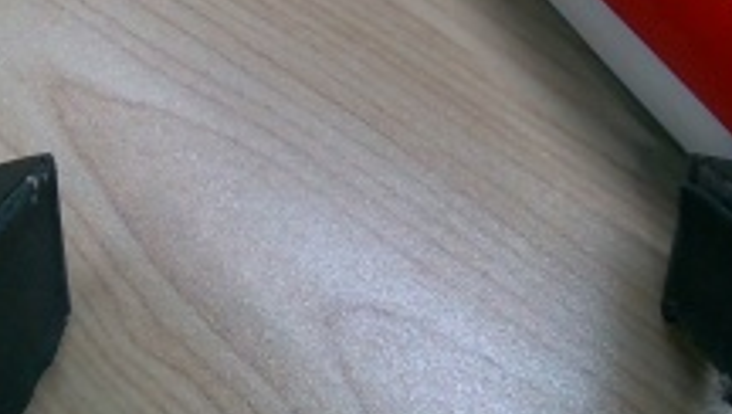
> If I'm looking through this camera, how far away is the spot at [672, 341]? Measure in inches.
Approximately 4.1 in
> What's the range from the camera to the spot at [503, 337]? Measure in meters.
Approximately 0.104 m
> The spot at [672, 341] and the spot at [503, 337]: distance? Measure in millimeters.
Approximately 23 mm
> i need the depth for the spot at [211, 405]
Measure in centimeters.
Approximately 9.7 cm
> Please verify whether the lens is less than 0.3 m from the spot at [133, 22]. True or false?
True
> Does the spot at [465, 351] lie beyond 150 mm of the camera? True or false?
False
